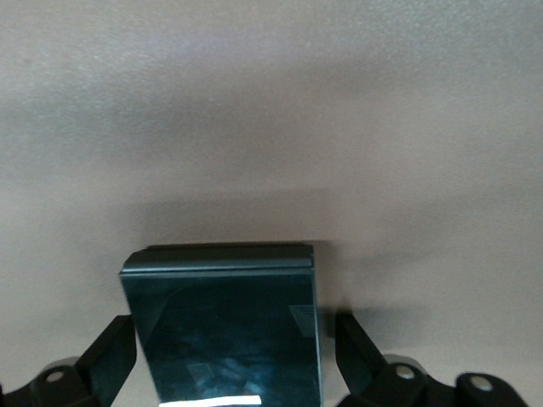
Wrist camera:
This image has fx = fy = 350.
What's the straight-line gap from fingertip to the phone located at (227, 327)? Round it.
The fingertips are 4 centimetres from the phone located at (227, 327).
